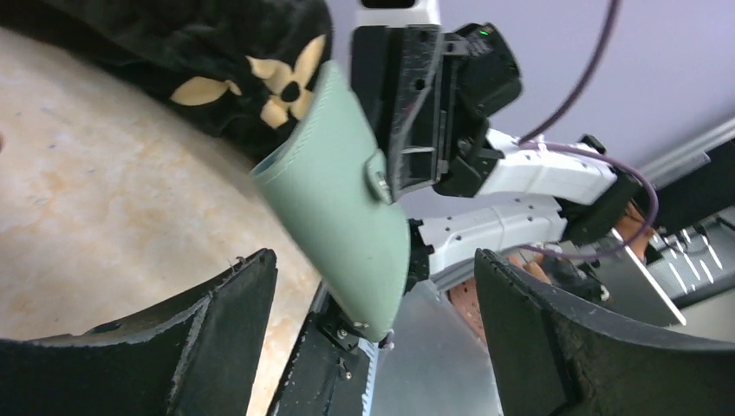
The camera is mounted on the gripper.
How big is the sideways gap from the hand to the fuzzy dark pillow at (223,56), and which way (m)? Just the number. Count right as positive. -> -0.163
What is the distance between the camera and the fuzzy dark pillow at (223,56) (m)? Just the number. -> 0.402
